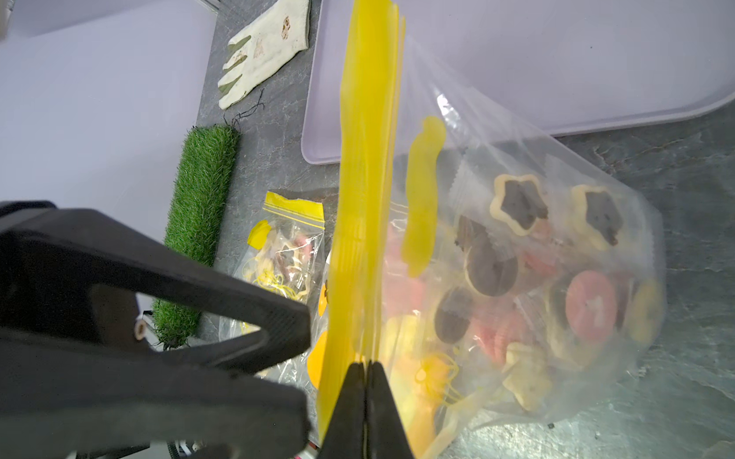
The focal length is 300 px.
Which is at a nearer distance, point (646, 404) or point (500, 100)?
point (646, 404)

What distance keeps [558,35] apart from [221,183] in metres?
0.486

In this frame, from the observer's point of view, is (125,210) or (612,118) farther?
(125,210)

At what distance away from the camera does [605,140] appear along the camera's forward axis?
0.668 feet

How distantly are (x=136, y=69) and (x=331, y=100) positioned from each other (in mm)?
523

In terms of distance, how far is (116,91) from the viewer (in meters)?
0.575

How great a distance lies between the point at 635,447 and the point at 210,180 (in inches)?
21.85

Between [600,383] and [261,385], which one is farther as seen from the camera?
[600,383]

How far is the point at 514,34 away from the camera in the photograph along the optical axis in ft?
0.809

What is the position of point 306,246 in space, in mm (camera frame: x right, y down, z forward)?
(-69, 17, 331)

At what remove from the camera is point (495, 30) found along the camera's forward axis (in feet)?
0.842

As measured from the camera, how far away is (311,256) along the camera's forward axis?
32.5 centimetres

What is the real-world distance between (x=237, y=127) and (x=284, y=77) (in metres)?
0.135

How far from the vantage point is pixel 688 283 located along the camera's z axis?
0.573 feet

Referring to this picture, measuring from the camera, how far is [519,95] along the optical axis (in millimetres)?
238

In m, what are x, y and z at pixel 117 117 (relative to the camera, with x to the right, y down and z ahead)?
(-0.509, -0.213, 0.577)

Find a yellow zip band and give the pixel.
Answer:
(369, 133)

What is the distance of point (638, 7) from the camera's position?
19.9cm
